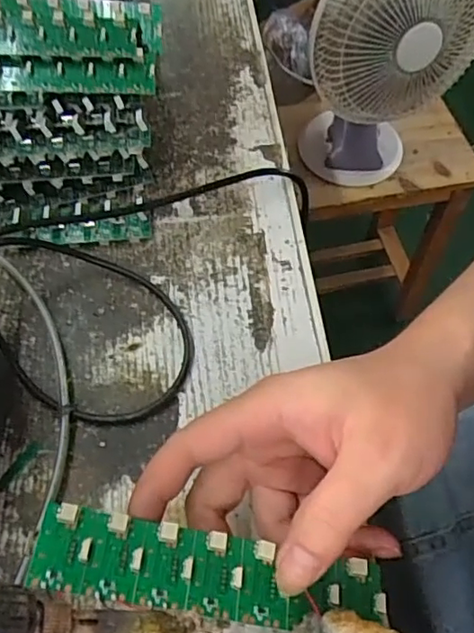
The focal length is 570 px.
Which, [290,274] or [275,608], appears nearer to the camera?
[275,608]

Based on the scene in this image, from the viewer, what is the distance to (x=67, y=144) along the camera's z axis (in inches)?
14.39

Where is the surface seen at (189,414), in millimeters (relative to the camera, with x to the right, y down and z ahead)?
(-26, 54, 312)

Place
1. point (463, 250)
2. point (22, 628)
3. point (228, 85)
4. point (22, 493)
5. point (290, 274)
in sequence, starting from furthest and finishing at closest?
point (463, 250) > point (228, 85) > point (290, 274) > point (22, 493) > point (22, 628)

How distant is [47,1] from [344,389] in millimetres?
320

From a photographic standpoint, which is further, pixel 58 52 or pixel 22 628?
pixel 58 52

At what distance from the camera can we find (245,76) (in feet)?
1.51

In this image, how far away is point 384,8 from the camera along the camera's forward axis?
623 mm

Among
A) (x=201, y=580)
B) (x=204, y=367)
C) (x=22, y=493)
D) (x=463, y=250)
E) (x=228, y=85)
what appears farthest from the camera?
(x=463, y=250)

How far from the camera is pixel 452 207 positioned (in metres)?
0.89

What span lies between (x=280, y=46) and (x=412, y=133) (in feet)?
1.30

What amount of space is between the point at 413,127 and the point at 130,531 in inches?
31.99

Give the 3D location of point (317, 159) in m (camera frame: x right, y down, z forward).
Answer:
(0.114, -0.221, 0.824)

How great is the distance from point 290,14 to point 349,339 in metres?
0.66

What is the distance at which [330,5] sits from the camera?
0.62 meters

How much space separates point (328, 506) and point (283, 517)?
0.05 meters

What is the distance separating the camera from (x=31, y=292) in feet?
1.14

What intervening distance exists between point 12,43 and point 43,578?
32.3 centimetres

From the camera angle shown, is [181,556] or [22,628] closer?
[22,628]

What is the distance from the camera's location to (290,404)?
231 mm

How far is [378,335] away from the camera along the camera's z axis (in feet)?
3.86

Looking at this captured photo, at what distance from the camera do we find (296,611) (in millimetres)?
221

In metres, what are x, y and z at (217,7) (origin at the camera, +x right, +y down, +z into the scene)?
(-0.018, -0.271, 0.511)
